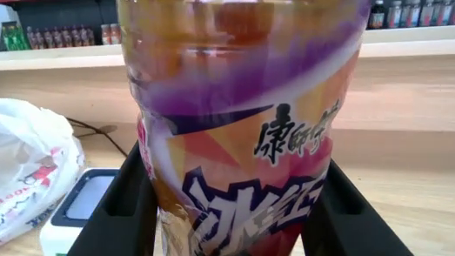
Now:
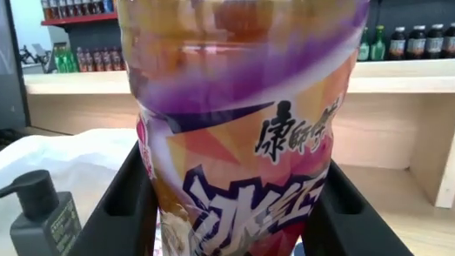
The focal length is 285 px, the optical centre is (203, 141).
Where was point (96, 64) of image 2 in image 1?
[47, 44]
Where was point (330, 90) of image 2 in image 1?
on the gripper
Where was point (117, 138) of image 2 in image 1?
out of view
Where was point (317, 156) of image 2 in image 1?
on the gripper
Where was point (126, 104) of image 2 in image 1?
[29, 80]
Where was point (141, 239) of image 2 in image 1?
on the gripper
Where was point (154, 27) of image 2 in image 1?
on the gripper
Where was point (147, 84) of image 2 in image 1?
on the gripper
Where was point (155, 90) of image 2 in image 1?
on the gripper
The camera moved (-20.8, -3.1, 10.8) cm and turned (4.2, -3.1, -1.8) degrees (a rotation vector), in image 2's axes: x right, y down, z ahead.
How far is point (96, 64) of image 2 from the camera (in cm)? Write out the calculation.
In image 1: (47, 44)
Lens distortion: small
With the camera's turn undone = (47, 44) rotated by (-4.2, 3.1, 1.8) degrees = (72, 65)
Parallax in x = 72 - 96 = -24 px
Pixels from centre = 72 - 203 = -131 px
Depth = (focal length * move right - pixels from centre * move ahead) / parallax = (285 * (-20.8) - (-131) * 10.8) / (-24) = (-5928 - (-1414.8)) / (-24) = -4513.2 / (-24) = 188.0 cm
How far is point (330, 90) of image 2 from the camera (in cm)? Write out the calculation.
In image 1: it moves with the camera, so can't triangulate
Estimated depth: about 6.4 cm
